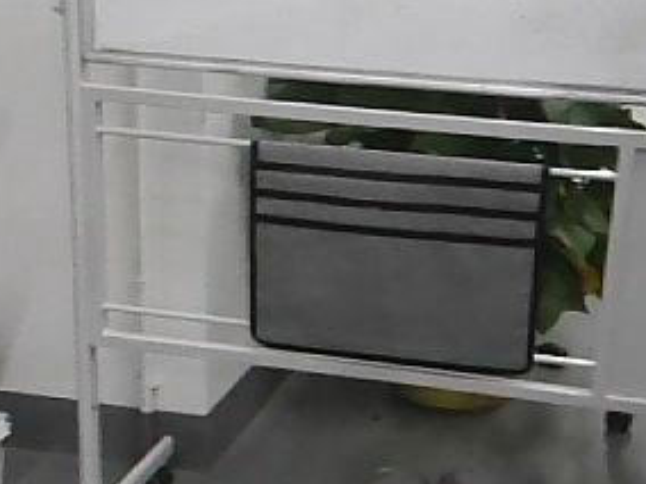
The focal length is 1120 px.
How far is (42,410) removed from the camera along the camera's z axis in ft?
7.147

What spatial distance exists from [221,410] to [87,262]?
61.9 cm

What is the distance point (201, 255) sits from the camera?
1.977 meters

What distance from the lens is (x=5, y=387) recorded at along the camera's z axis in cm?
217.6

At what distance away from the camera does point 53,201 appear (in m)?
2.037

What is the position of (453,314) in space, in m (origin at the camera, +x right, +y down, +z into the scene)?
(0.164, 0.093, 1.416)

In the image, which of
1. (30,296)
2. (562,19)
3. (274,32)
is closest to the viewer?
(562,19)

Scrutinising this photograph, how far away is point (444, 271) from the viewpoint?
140.5cm

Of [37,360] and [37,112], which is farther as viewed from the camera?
[37,360]

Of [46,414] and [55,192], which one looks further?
[46,414]

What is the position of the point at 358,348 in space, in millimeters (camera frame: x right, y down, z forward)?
(48, 148, 1555)

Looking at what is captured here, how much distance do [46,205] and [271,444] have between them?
2.094ft

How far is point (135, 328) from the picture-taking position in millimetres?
2033

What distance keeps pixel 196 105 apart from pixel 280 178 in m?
0.148

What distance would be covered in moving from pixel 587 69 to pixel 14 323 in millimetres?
1273

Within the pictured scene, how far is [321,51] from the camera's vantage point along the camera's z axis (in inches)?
58.47

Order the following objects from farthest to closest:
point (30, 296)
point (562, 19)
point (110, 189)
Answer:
point (30, 296), point (110, 189), point (562, 19)

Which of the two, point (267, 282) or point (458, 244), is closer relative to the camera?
point (458, 244)

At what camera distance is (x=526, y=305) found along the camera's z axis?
54.61 inches

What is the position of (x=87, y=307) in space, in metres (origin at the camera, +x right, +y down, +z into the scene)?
(-0.338, 0.096, 1.670)

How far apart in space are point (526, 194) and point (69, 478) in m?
1.159

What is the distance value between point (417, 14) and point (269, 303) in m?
0.450

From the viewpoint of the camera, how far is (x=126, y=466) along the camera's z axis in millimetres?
2124
